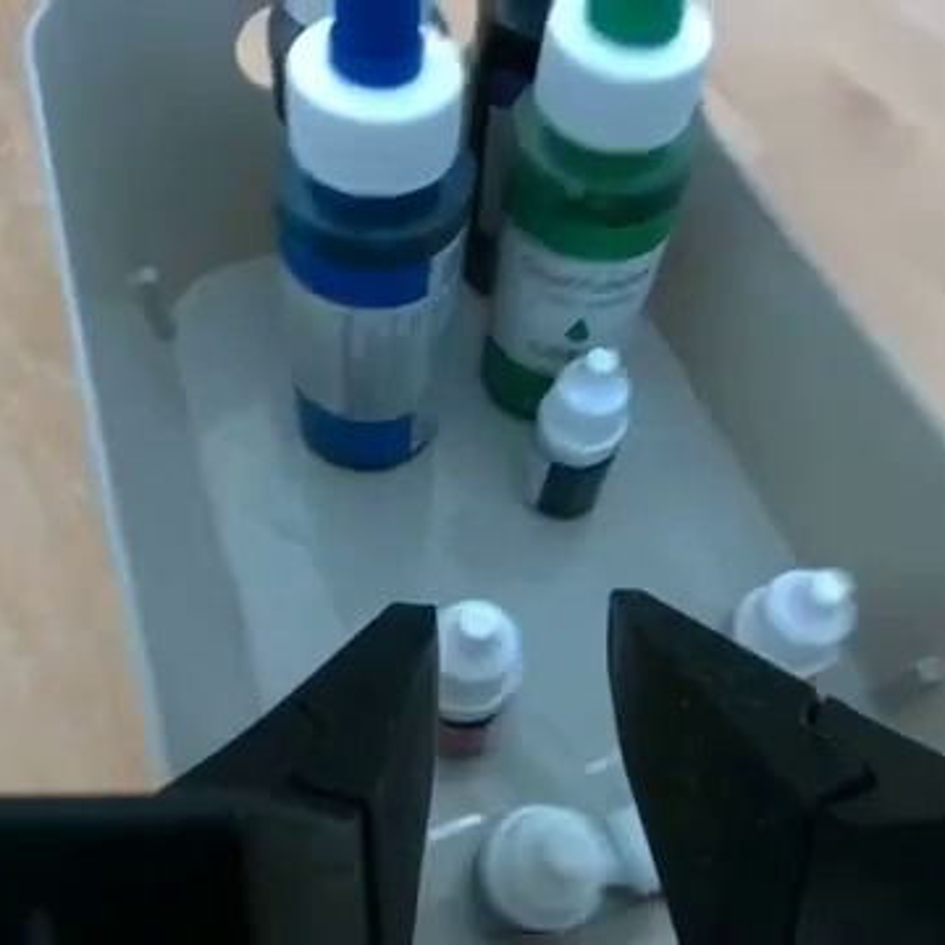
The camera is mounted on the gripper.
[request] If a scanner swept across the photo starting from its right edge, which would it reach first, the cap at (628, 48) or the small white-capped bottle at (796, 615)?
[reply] the small white-capped bottle
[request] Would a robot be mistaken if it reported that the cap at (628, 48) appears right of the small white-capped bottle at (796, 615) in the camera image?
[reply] yes
